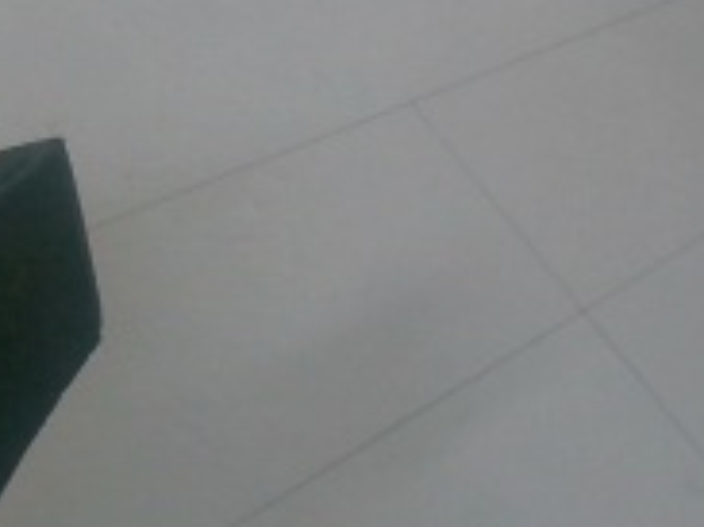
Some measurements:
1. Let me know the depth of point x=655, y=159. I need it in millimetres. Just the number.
282
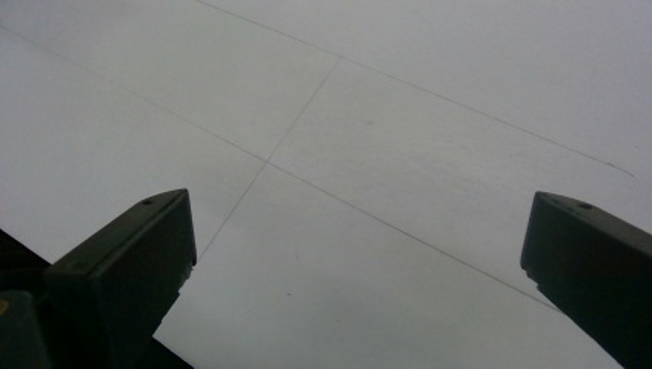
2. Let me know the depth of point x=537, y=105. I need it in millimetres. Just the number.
209
